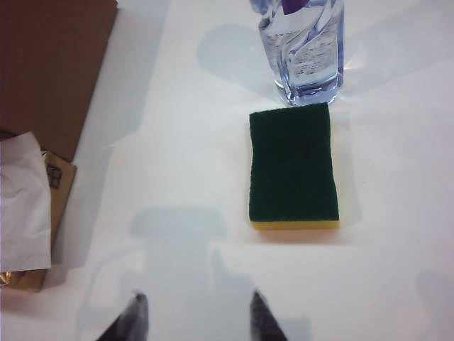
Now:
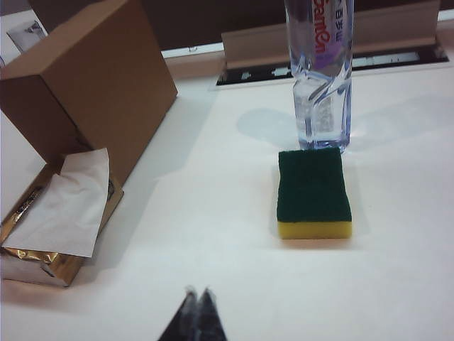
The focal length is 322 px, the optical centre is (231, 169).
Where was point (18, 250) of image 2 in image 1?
out of view
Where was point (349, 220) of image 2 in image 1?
[335, 219]
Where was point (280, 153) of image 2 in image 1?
[252, 115]
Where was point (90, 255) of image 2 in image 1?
[49, 265]
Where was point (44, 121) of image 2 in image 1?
out of view
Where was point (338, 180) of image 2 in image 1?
[324, 157]
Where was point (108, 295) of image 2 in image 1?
[81, 300]
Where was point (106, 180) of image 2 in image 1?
[43, 172]
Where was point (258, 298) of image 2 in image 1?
[235, 306]
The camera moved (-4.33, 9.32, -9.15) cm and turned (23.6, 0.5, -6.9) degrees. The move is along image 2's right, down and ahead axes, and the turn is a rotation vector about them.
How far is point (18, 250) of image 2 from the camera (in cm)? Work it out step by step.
Same point in image 1: out of view, so can't triangulate
Estimated depth ≈ 32.2 cm
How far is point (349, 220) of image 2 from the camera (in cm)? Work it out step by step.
Same point in image 1: (335, 219)
Lens distortion: small
With the camera's turn undone = (335, 219) rotated by (-23.6, -0.5, 6.9) degrees = (333, 388)
Shift in y = 388 - 220 = 168 px
Pixels from centre = 388 - 169 = 219 px
Depth = (focal length * move down - pixels from centre * move ahead) / shift = (322 * 9.32 - 219 * (-9.15)) / 168 = (3001.04 - (-2003.85)) / 168 = 5004.89 / 168 = 29.8 cm
